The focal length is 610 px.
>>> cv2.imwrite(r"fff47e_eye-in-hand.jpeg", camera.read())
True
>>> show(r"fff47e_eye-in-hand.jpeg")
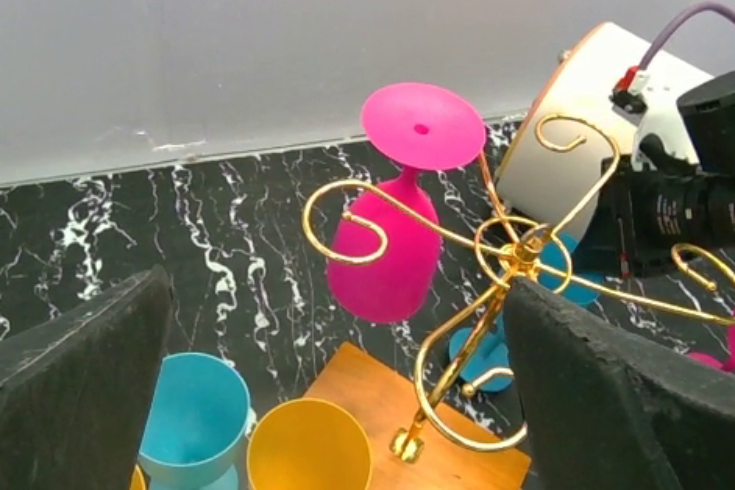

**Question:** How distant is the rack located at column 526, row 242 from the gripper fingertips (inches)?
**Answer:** 8.4in

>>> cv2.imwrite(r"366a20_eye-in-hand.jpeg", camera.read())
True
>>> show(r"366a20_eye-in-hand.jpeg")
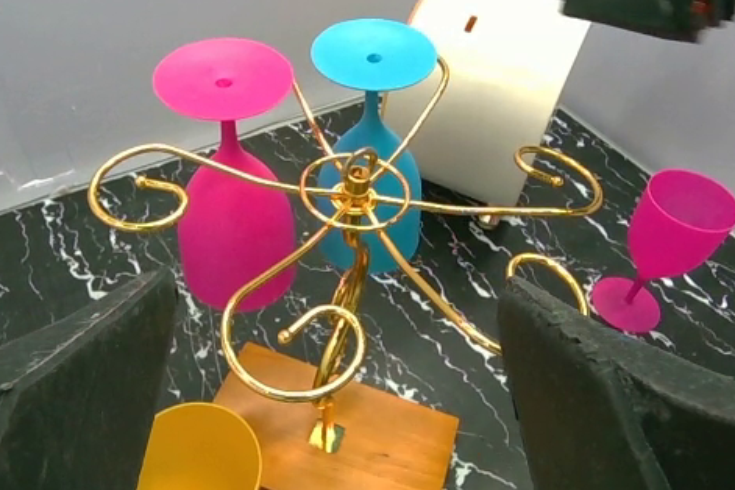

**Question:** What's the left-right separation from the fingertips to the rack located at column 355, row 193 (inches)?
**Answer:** right by 0.3in

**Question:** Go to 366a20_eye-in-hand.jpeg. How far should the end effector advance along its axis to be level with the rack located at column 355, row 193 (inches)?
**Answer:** 4.8in

